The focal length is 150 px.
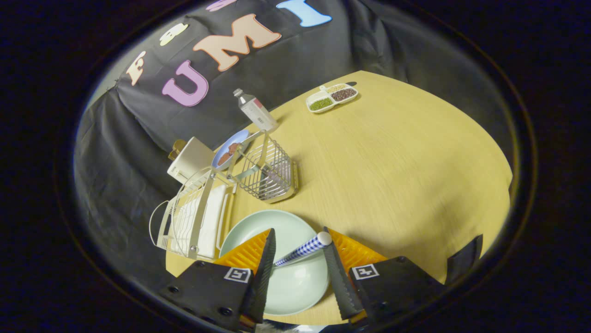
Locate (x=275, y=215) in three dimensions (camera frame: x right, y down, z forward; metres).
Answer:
(-0.036, 0.075, 0.220)

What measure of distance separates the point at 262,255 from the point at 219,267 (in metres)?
0.04

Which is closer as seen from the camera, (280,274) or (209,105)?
(280,274)

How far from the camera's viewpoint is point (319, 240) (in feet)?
0.35

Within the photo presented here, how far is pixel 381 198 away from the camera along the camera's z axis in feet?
0.57

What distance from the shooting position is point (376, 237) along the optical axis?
0.15 metres

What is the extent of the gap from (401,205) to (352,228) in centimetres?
7.0

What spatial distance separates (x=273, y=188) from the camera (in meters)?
0.26

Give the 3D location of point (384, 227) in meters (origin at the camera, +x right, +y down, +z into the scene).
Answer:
(0.103, 0.075, 0.149)

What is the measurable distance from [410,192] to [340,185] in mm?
106

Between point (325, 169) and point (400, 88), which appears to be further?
point (400, 88)

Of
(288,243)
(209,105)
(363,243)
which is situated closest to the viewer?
(363,243)

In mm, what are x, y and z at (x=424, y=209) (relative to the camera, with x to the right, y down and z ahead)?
(152, 52, 131)

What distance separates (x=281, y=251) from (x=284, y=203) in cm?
9.7

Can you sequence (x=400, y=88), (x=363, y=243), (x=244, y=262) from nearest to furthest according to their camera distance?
1. (x=244, y=262)
2. (x=363, y=243)
3. (x=400, y=88)

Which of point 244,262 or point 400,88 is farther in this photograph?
point 400,88

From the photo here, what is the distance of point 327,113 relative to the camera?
37.7 cm

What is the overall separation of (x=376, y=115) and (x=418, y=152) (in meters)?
0.14

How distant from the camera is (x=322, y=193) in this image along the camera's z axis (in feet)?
0.76

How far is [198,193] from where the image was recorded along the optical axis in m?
0.52

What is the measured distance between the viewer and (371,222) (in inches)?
6.41

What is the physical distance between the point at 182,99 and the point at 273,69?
581 millimetres

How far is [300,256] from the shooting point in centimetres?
12.4
